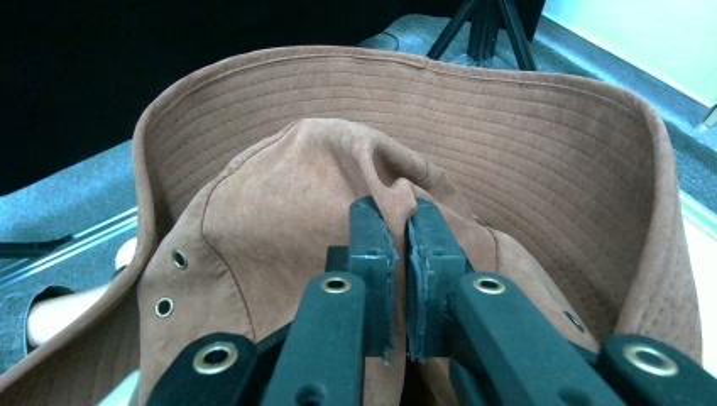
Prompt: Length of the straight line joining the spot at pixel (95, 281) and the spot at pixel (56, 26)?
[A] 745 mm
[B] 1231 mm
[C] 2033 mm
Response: A

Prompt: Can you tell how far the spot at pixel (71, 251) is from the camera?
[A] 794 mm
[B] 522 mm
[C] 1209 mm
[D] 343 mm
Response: C

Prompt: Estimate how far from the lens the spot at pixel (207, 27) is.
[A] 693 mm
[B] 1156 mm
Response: B

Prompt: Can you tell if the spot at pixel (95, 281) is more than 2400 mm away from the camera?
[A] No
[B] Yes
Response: A

